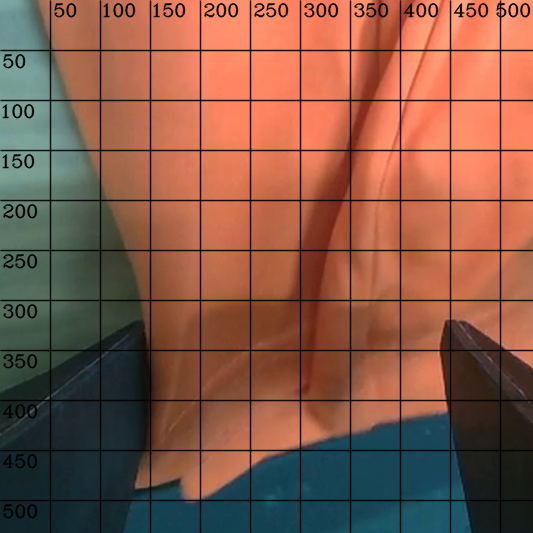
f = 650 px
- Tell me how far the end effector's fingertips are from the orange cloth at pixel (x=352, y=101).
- 0.056 m
